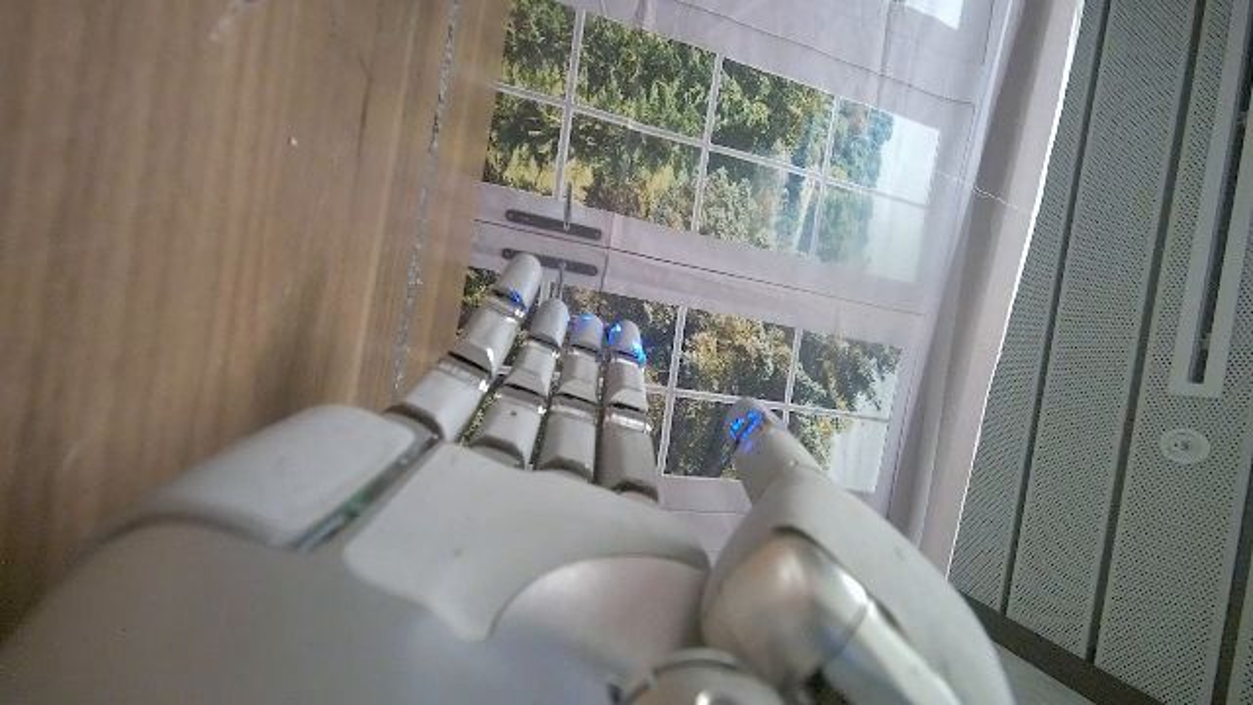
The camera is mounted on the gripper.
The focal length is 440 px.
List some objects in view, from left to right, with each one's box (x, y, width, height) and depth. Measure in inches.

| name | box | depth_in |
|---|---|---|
| window print curtain | [462, 0, 560, 527] | 25.7 |
| grey perforated metal panel | [950, 0, 154, 611] | 52.1 |
| grey perforated metal panel | [1006, 0, 188, 656] | 45.4 |

